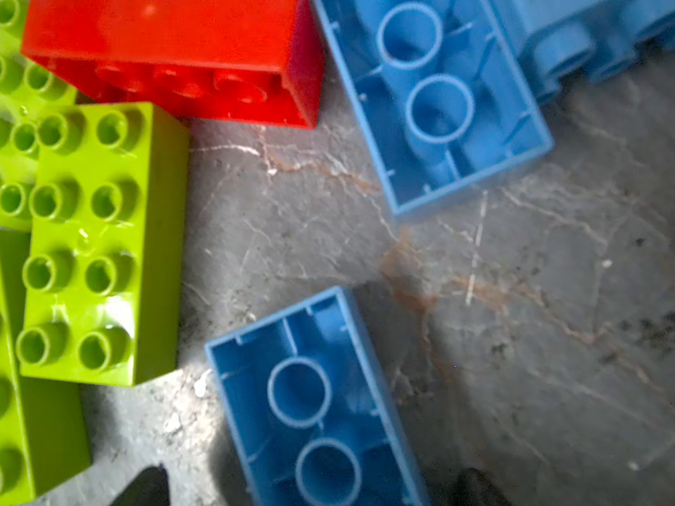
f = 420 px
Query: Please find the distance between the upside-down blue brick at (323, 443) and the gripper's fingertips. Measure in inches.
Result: I estimate 0.7 inches.
